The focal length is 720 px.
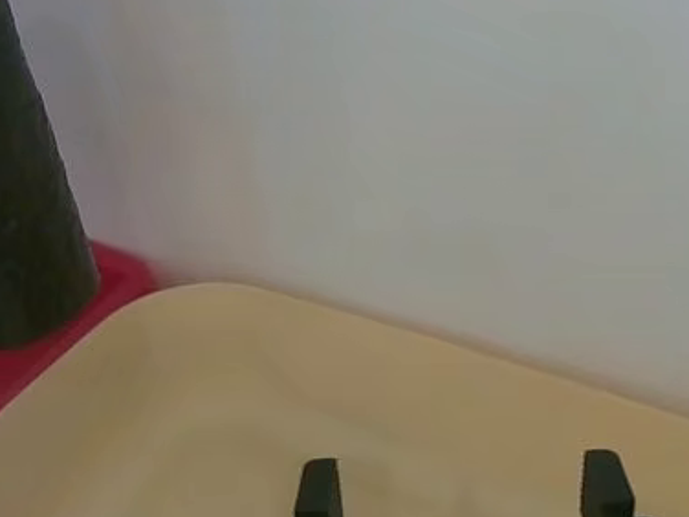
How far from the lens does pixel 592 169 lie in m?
0.262

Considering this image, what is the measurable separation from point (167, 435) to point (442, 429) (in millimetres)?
137

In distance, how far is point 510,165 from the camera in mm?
274

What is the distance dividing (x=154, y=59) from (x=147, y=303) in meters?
0.103

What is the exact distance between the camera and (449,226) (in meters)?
0.299

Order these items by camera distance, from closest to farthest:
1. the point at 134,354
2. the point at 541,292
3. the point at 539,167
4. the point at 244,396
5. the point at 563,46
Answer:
the point at 563,46 < the point at 539,167 < the point at 541,292 < the point at 134,354 < the point at 244,396

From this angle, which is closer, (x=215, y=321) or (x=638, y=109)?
(x=638, y=109)

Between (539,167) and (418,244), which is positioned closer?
(539,167)

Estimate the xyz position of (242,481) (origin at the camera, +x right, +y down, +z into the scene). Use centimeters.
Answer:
(-4.9, 10.8, 34.8)

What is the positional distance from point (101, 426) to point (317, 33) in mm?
192

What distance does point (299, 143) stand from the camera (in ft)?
1.006

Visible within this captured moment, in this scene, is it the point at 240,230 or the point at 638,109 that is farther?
the point at 240,230

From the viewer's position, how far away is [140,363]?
340 millimetres

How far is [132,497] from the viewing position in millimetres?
341

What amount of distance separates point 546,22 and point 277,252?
0.161m

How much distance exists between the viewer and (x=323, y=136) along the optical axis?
0.983ft

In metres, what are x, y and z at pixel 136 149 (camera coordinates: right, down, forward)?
(-0.092, -0.048, 0.341)

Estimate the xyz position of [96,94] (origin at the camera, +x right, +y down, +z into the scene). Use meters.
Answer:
(-0.106, -0.070, 0.333)

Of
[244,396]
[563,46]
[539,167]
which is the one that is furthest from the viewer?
[244,396]

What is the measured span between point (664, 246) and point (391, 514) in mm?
175

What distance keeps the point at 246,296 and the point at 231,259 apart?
24mm

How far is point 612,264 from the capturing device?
279 millimetres

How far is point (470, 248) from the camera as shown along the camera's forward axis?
301 millimetres
